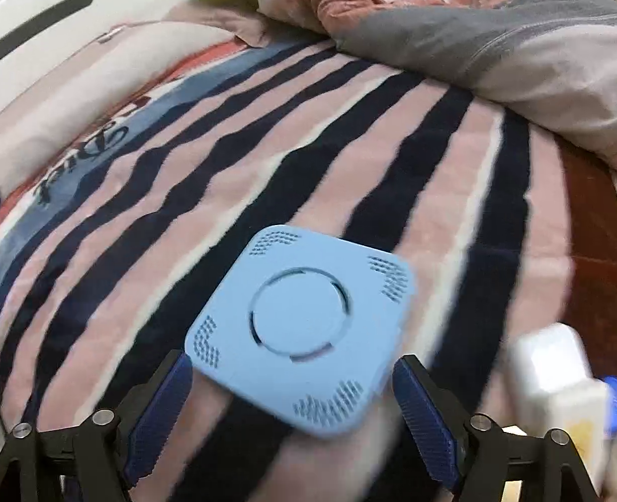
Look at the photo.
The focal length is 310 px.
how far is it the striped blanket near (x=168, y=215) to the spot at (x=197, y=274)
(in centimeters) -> 6.4 centimeters
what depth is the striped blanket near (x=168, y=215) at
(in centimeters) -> 20.4 centimeters
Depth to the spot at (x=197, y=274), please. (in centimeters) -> 16.9 centimeters
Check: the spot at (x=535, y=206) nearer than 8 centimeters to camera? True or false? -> false
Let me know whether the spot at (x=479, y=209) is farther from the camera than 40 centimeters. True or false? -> false
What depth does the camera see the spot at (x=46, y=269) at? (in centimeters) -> 18.7 centimeters
